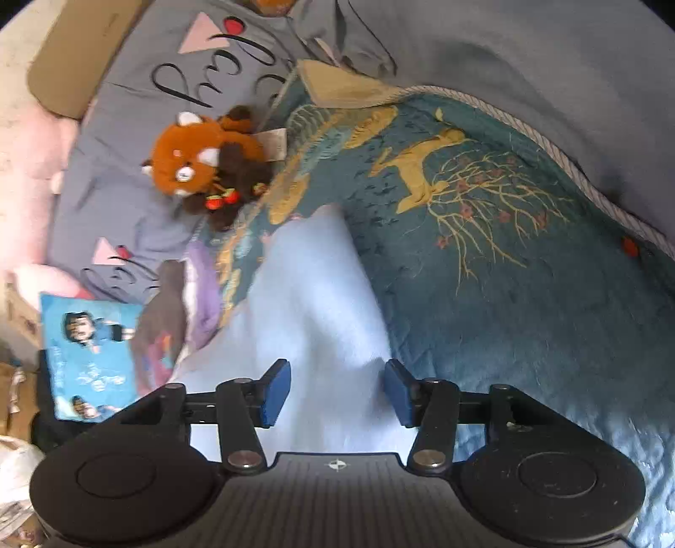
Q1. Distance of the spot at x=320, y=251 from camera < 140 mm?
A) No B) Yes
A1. A

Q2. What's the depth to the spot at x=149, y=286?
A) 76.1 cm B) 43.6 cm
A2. A

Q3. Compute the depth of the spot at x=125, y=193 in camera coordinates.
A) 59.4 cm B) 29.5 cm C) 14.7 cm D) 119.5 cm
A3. A

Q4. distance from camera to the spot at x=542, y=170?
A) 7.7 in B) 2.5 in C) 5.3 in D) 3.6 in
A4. A

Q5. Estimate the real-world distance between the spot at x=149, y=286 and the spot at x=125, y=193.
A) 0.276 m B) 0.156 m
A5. A

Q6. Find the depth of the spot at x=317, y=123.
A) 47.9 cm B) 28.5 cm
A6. A

